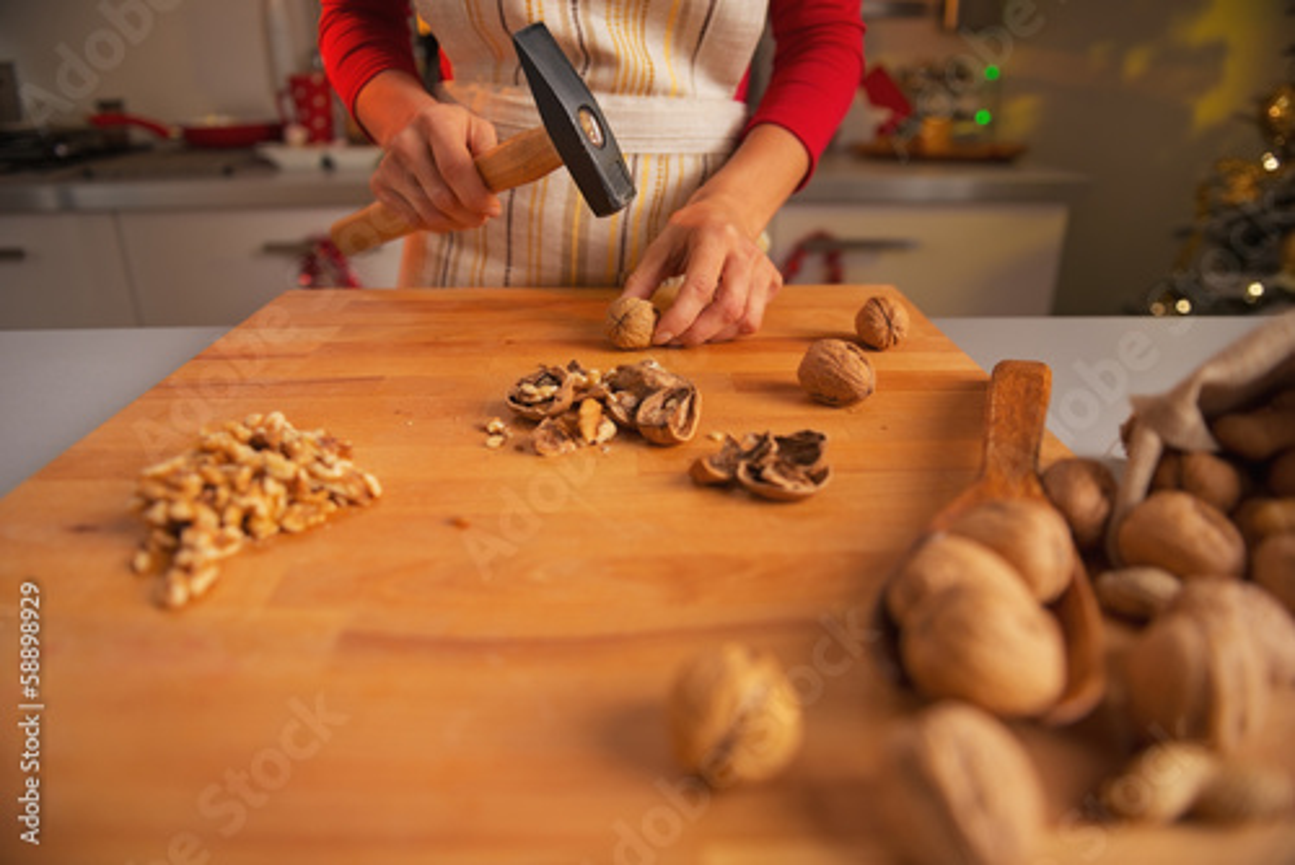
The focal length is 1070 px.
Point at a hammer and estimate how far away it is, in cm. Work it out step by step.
Location: (529, 148)
Opposite edges: (337, 247), (599, 110)
Apparent size = √((599 − 337)² + (247 − 110)²) = 296 px
Actual size ≈ 17.7 cm
Depth = focal length × actual size / apparent size = 1070 × 17.7 / 296 = 64.0 cm
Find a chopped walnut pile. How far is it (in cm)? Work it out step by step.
Location: (239, 498)
Opposite edges: (133, 560), (348, 444)
Apparent size = √((348 − 133)² + (560 − 444)²) = 244 px
Actual size ≈ 11.4 cm
Depth = focal length × actual size / apparent size = 1070 × 11.4 / 244 = 50.0 cm
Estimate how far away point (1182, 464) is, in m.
0.470
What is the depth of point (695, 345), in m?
0.708
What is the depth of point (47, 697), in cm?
40.1
